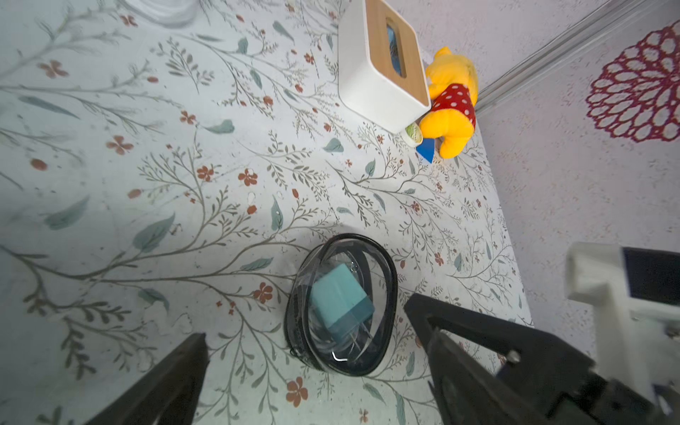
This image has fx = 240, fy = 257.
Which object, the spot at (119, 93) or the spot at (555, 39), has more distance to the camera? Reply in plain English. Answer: Probably the spot at (555, 39).
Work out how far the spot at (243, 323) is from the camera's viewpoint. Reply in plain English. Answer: Close to 173 millimetres.
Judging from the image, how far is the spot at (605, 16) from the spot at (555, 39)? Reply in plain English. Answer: My estimate is 71 millimetres.
